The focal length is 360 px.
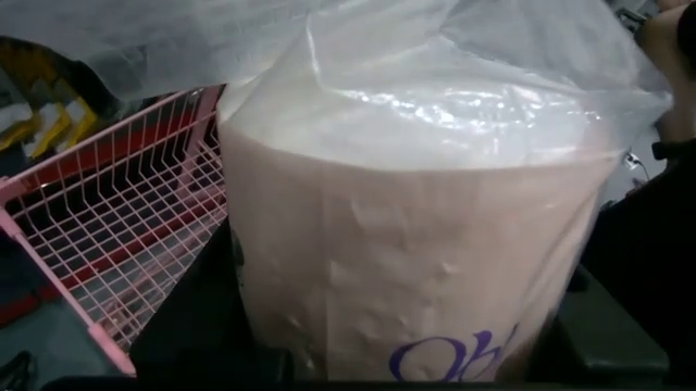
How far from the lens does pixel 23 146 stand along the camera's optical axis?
61.6 centimetres

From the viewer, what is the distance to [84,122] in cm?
64.6

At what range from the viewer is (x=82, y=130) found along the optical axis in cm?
64.2

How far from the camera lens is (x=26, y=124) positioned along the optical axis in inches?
23.81

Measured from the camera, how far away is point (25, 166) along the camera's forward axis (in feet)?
2.016

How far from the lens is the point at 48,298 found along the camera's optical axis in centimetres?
95.5

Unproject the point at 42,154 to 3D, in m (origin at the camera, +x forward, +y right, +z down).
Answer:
(0.619, -0.537, -0.071)

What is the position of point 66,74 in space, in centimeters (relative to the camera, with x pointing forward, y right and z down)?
(67.8, -54.3, -23.2)

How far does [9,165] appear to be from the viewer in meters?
0.606

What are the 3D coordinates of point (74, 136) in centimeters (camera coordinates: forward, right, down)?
(63.7, -49.6, -10.6)

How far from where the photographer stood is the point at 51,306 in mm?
954

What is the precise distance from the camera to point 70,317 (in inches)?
37.81
